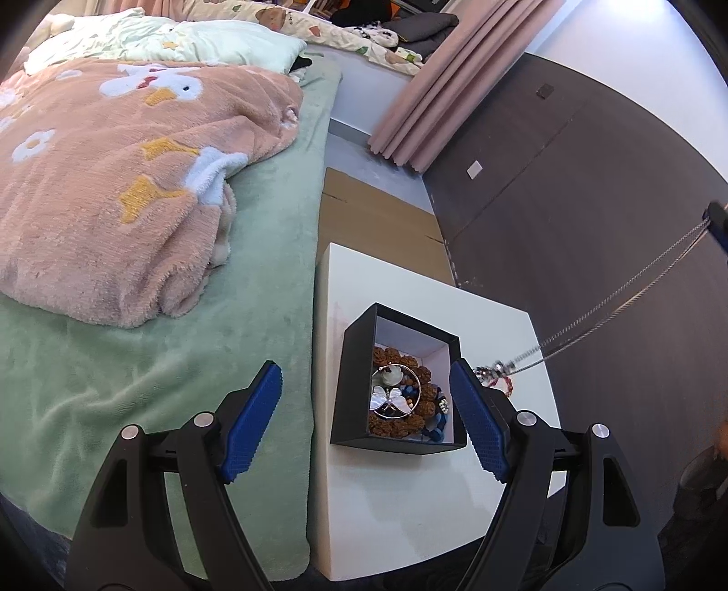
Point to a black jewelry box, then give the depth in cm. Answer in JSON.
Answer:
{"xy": [360, 373], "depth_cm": 21.6}

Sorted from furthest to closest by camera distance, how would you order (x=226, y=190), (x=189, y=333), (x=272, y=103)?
(x=272, y=103) > (x=226, y=190) > (x=189, y=333)

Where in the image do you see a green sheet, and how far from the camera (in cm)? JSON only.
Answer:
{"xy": [150, 387], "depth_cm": 15.9}

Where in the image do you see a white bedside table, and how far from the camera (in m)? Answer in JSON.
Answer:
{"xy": [387, 500], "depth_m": 0.201}

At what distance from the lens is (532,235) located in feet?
3.08

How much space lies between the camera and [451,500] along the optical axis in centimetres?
22.5

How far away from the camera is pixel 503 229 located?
108.3cm

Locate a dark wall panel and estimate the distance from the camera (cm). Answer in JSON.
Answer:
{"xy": [592, 182], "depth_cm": 70.1}

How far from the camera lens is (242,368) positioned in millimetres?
213

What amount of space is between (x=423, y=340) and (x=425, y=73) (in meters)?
1.54

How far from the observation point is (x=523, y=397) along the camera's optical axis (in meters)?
0.38

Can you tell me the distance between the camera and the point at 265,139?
382 mm

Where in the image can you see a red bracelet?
[505,387]

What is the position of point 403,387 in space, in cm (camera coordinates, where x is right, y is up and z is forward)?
(3.7, -9.0, 25.0)

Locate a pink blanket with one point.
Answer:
(114, 191)

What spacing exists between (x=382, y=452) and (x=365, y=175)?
1456mm

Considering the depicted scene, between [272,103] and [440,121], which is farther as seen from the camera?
[440,121]

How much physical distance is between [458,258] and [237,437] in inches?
53.46

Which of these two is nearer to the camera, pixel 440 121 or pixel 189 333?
pixel 189 333

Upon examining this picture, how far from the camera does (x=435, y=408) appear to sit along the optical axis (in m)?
0.24

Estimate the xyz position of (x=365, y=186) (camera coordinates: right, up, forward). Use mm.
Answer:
(5, 547, 1382)

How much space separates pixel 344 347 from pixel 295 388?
6.3cm

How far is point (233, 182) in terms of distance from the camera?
0.32 m
